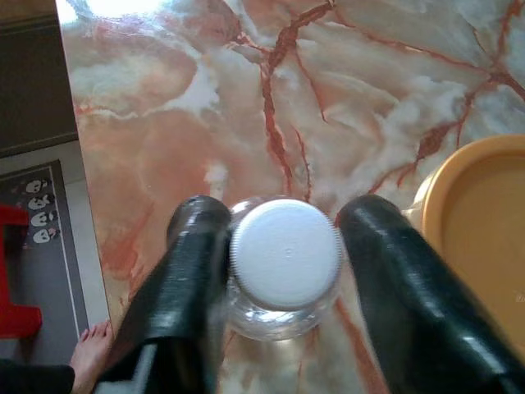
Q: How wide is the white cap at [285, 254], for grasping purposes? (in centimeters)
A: Around 2.9 centimeters, I'd say.
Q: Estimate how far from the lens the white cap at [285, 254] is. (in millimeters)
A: I'd say 87 millimeters.
